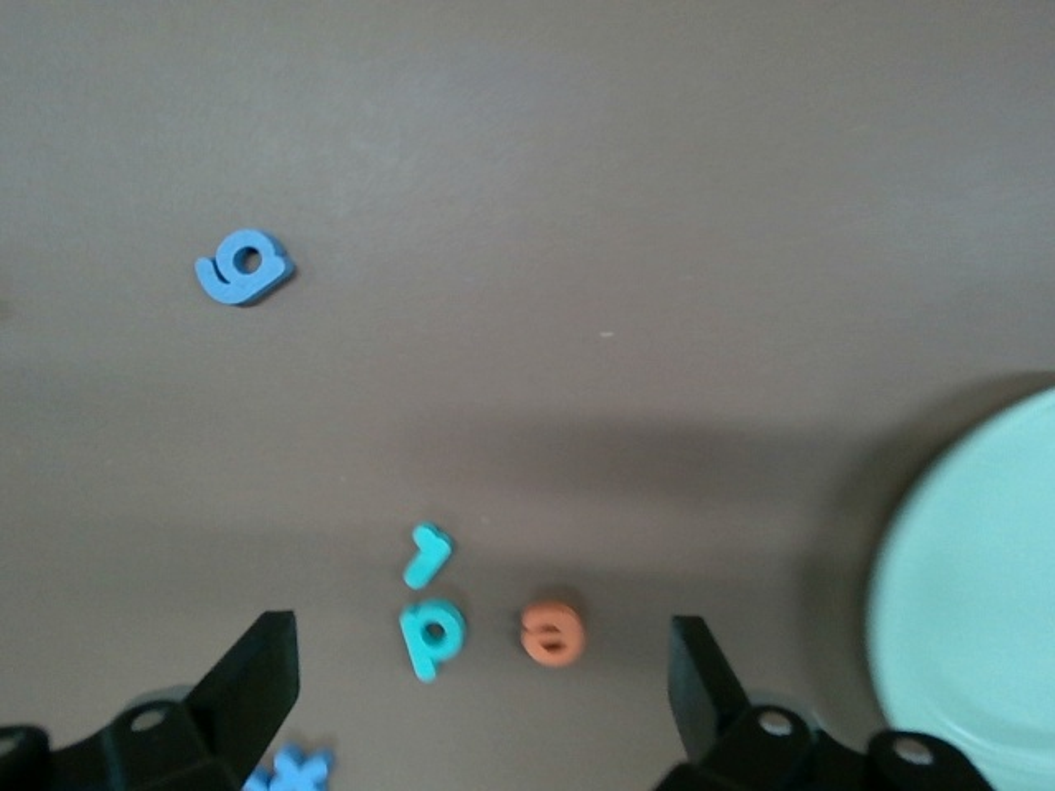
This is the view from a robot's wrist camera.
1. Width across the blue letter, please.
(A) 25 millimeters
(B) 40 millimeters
A
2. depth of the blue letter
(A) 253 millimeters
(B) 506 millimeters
A
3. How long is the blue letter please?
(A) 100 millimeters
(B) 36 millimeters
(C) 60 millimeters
B
